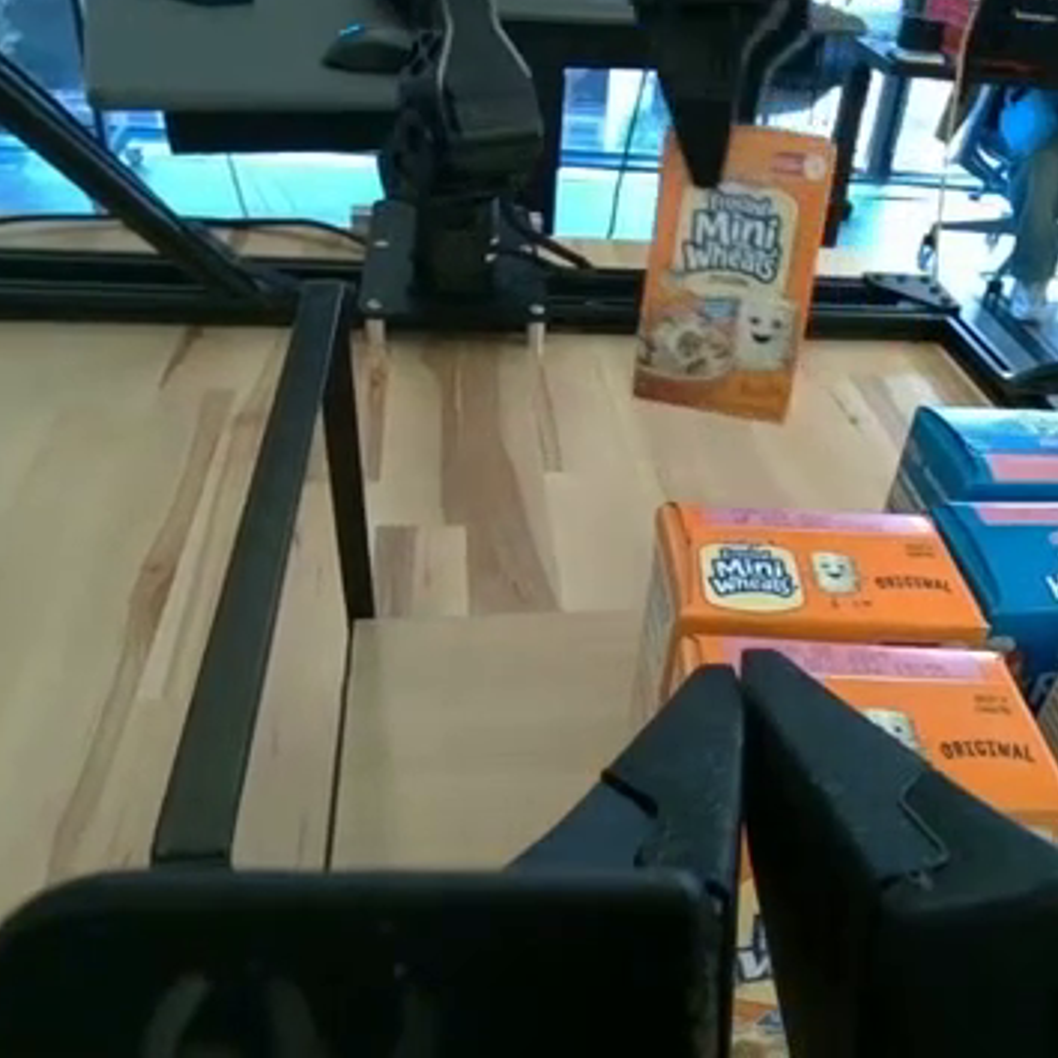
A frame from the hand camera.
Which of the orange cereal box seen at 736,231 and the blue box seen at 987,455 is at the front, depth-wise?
blue box

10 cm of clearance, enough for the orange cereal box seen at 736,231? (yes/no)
yes

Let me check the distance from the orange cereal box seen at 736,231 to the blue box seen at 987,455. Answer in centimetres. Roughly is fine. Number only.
20

